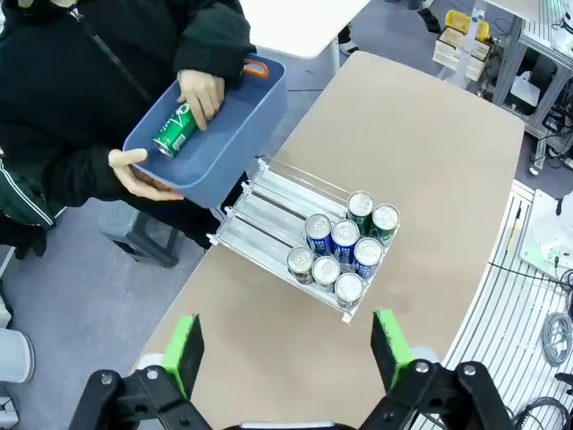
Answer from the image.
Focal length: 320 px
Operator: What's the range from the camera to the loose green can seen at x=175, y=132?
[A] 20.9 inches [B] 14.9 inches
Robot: A
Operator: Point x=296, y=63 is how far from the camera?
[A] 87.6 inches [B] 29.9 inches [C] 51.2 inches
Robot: A
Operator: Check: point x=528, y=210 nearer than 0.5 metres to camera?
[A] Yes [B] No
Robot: B
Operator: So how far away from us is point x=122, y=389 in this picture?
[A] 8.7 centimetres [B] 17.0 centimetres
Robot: A
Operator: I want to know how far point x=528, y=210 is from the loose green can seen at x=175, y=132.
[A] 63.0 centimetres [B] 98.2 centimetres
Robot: B
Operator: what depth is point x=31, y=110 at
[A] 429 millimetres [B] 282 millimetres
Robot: A
